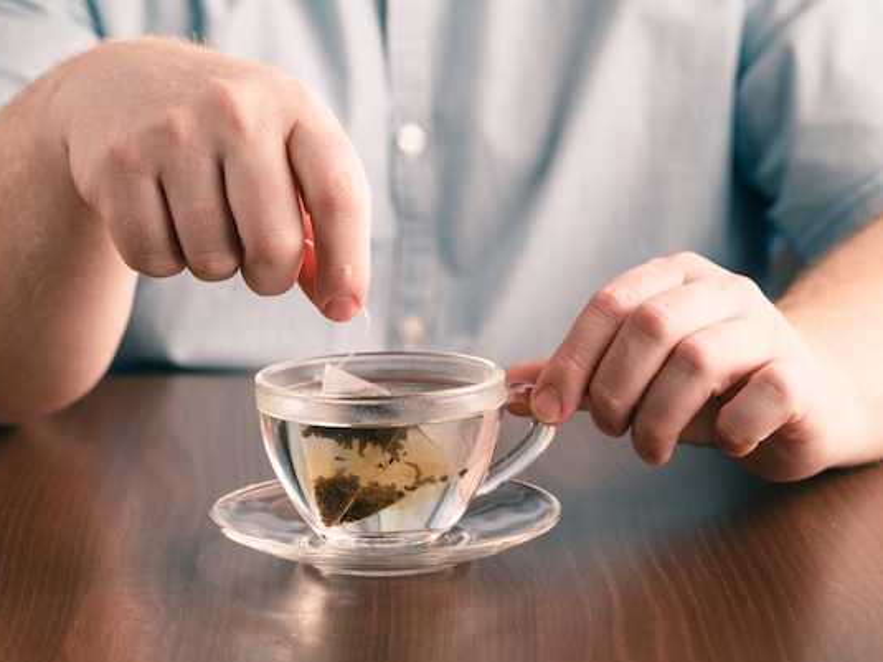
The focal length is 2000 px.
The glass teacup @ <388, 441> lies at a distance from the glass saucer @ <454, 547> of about 4.8 centimetres.
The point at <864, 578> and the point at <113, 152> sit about 34.2 centimetres from each other.
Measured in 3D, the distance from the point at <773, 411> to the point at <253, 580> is 23.4 centimetres.
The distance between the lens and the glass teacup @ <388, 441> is 77.4 centimetres.
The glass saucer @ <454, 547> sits 77.3 centimetres from the camera.
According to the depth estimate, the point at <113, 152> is 80.7 centimetres from the camera.
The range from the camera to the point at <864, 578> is 77.5 centimetres.
